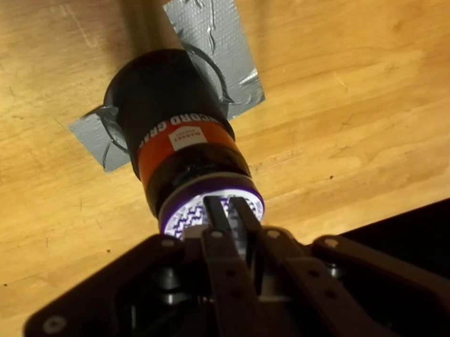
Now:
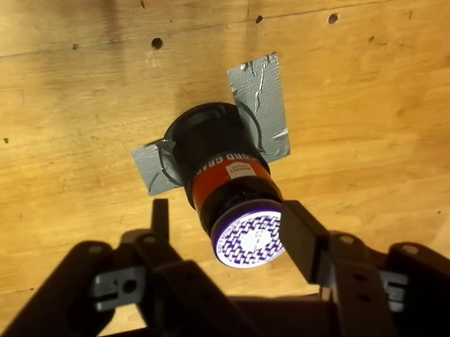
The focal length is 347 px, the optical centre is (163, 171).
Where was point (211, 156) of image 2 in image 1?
[153, 122]
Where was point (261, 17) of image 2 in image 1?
out of view
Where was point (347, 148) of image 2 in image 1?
[335, 82]
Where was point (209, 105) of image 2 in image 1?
[150, 55]
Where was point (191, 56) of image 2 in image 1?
out of view
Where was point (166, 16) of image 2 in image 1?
out of view
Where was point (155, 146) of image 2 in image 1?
[95, 116]
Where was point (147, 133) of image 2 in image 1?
[81, 101]
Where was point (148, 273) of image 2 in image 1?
on the gripper
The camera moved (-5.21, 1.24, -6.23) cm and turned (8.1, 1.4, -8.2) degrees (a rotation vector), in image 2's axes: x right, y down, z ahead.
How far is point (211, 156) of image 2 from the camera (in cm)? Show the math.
Match in image 1: (153, 122)
Lens distortion: small
With the camera's turn undone = (153, 122) rotated by (-8.1, -1.4, 8.2) degrees = (148, 170)
Disparity in x = 148 - 211 = -63 px
Pixels from centre = 148 - 163 = -15 px
Depth = (focal length * move right - pixels from centre * move ahead) / disparity = (347 * (-5.21) - (-15) * (-6.23)) / (-63) = (-1807.87 - 93.45) / (-63) = -1901.32 / (-63) = 30.2 cm
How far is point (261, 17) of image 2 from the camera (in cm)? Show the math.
Match in image 1: out of view, so can't triangulate
Depth: about 30.2 cm
